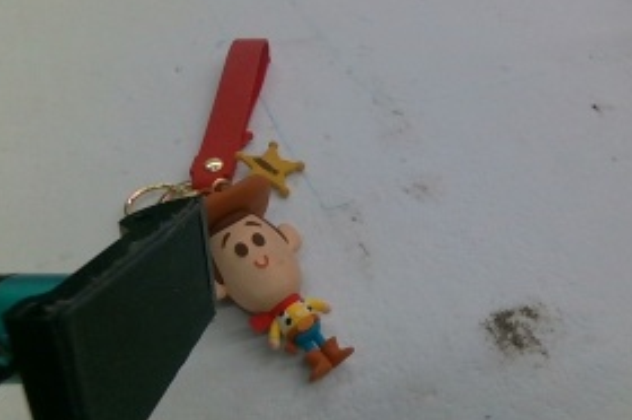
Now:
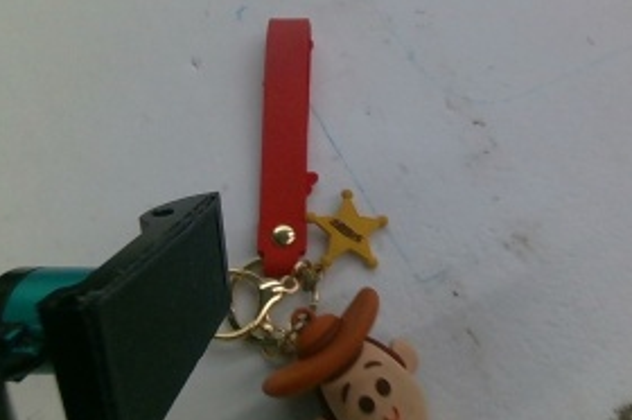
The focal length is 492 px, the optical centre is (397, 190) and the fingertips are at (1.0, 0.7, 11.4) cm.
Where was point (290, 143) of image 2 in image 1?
[234, 112]
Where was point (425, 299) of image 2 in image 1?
[326, 220]
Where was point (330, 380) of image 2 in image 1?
[215, 232]
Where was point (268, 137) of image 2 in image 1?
[217, 105]
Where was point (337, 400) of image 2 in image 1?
[218, 247]
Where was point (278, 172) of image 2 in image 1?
[220, 128]
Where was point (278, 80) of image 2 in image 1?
[233, 74]
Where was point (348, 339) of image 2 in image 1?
[235, 203]
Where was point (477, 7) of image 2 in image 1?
[410, 46]
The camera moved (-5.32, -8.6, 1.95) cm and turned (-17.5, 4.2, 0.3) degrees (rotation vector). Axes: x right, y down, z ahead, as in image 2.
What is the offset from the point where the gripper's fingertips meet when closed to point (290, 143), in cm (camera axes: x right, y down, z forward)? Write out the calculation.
Same point in image 1: (234, 112)
Lens distortion: small
With the camera's turn undone = (234, 112) rotated by (17.5, -4.2, -0.3) degrees = (172, -59)
Parallax in y = -59 - 143 = -202 px
Pixels from centre = -59 - 190 = -249 px
Depth = (focal length * move down - pixels from centre * move ahead) / parallax = (492 * (-8.6) - (-249) * 1.95) / (-202) = (-4231.2 - (-485.55)) / (-202) = -3745.65 / (-202) = 18.5 cm
Right of the camera = (x - centre x) * depth / focal length = (290 - 397) * 18.5 / 492 = -4.0 cm
Down from the camera = (y - centre y) * depth / focal length = (143 - 190) * 18.5 / 492 = -1.8 cm
From the fingertips = (right, down, depth) - fingertips = (-4.0, -1.8, 18.5) - (1.0, 0.7, 11.4) = (-5.0, -2.5, 7.1) cm
Between the fingers? no
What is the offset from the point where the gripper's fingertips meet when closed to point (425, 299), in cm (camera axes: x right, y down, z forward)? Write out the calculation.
Same point in image 1: (326, 220)
Lens distortion: small
With the camera's turn undone = (326, 220) rotated by (17.5, -4.2, -0.3) degrees = (286, 67)
Parallax in y = 67 - 299 = -232 px
Pixels from centre = 67 - 190 = -123 px
Depth = (focal length * move down - pixels from centre * move ahead) / parallax = (492 * (-8.6) - (-123) * 1.95) / (-232) = (-4231.2 - (-239.85)) / (-232) = -3991.35 / (-232) = 17.2 cm
Right of the camera = (x - centre x) * depth / focal length = (425 - 397) * 17.2 / 492 = 1.0 cm
Down from the camera = (y - centre y) * depth / focal length = (299 - 190) * 17.2 / 492 = 3.8 cm
From the fingertips = (right, down, depth) - fingertips = (1.0, 3.8, 17.2) - (1.0, 0.7, 11.4) = (0.0, 3.1, 5.8) cm
Between the fingers? no
